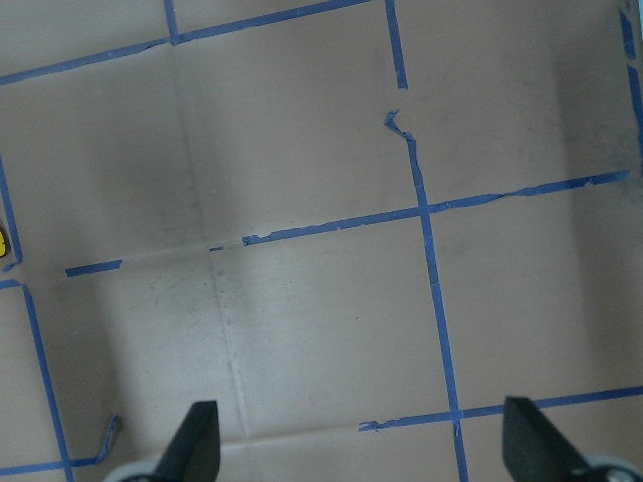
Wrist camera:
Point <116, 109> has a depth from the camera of fifty-four centimetres.
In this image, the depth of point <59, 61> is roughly fifty-four centimetres.
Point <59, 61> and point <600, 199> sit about sixty-three centimetres from each other.
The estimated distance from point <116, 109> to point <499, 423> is fifty-seven centimetres.
